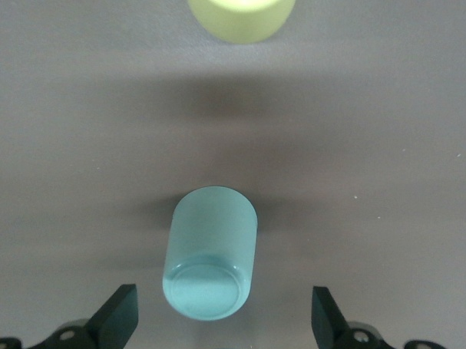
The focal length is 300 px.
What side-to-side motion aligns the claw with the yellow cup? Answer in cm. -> 0.4 to the right
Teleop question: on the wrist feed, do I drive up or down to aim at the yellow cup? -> up
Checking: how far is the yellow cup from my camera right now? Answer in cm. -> 14.6
